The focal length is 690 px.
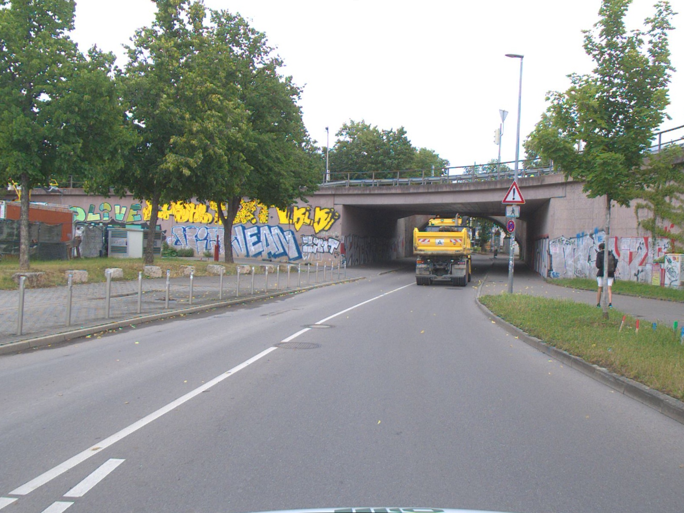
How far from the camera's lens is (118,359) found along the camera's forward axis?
974 cm

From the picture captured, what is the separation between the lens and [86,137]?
2273 centimetres

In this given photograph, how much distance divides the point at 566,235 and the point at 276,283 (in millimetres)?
16456

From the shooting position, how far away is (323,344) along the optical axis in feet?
39.6

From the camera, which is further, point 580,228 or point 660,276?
point 580,228

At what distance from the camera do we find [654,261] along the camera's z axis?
1198 inches

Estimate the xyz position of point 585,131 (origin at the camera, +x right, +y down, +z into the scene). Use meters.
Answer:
(5.10, -2.50, 14.38)

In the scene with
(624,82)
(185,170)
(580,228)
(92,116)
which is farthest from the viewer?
(580,228)

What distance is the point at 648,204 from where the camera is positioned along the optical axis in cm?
3117

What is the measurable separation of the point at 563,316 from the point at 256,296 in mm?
11070

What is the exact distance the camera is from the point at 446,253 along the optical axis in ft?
107

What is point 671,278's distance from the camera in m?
28.8

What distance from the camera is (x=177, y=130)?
97.2ft

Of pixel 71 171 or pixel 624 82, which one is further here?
pixel 71 171

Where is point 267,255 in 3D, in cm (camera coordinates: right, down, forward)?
(-571, -12, 5308)

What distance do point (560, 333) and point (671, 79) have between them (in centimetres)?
560

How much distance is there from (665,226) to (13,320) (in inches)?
1043

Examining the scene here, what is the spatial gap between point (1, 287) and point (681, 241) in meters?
25.6

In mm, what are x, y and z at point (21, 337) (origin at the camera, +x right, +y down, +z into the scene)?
(-5060, 1218, 10988)

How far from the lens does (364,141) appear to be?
78.4m

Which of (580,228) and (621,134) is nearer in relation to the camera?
(621,134)

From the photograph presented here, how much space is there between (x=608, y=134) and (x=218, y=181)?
19607 millimetres

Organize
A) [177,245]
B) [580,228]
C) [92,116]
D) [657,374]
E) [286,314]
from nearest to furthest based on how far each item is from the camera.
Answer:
[657,374], [286,314], [92,116], [580,228], [177,245]
